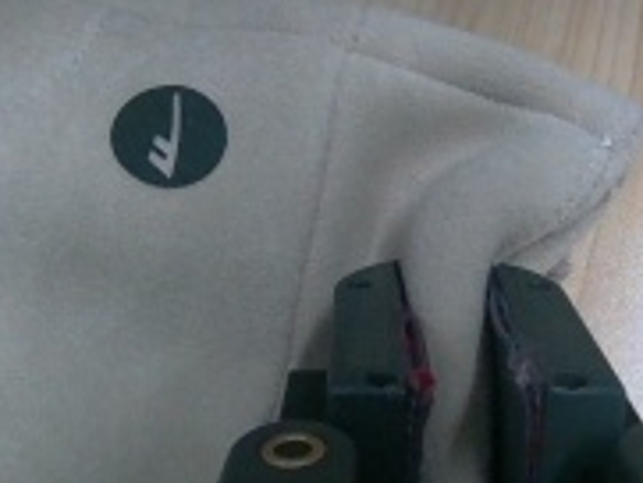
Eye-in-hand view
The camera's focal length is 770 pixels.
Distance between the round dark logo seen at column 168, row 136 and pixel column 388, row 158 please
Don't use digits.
four centimetres
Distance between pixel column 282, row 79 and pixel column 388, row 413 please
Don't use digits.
eight centimetres
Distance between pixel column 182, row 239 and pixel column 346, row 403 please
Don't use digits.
six centimetres
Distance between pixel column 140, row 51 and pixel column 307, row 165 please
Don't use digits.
four centimetres
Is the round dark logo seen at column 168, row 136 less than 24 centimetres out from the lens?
yes
